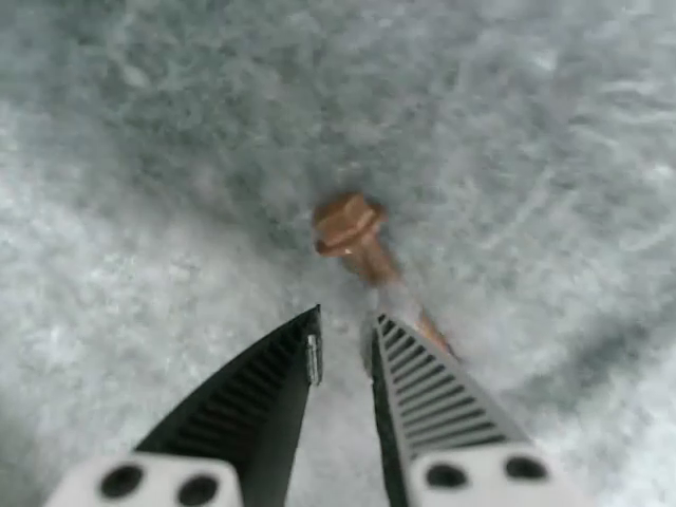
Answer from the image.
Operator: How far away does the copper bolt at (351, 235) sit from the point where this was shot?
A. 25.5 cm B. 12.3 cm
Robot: B
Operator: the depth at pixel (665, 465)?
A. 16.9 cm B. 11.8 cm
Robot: A
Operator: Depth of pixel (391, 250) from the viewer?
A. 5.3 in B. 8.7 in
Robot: A
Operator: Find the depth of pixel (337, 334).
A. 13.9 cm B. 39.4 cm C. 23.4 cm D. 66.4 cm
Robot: A
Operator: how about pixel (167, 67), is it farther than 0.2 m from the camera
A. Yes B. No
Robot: B
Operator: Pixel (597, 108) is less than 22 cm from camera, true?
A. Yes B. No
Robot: A
